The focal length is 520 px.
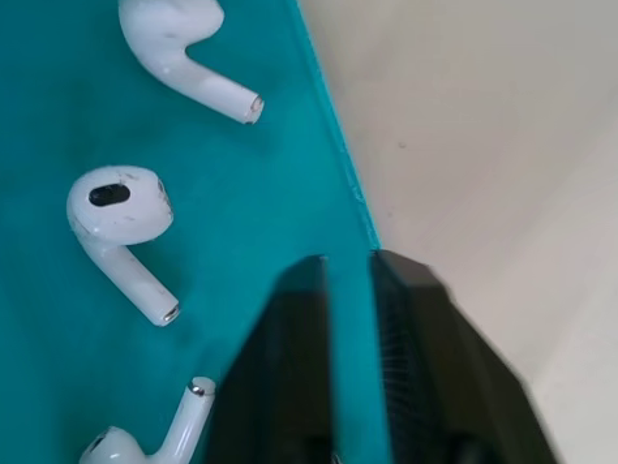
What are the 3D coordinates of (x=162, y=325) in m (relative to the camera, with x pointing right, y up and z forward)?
(-0.037, -0.023, 0.129)

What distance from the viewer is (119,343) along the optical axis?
0.129m

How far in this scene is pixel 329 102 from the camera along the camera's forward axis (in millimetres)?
146

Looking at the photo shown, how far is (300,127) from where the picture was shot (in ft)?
0.472

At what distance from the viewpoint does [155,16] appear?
0.118 metres

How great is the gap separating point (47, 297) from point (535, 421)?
0.109 m

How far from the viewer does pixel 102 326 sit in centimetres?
12.7

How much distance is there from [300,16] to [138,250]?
7.8cm

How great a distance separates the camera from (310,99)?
0.473ft

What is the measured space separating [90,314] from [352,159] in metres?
0.083

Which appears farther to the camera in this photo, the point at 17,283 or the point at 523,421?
the point at 17,283

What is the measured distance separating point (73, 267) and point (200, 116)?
0.165 feet

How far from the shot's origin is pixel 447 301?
7.6 centimetres

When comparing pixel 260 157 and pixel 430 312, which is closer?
pixel 430 312

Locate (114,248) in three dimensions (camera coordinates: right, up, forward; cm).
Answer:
(-4.5, -0.4, 11.9)

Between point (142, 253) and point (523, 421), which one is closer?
point (523, 421)

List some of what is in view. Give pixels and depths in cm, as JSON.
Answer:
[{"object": "earbuds", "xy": [121, 219], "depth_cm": 11.3}]

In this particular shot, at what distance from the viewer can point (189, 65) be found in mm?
128
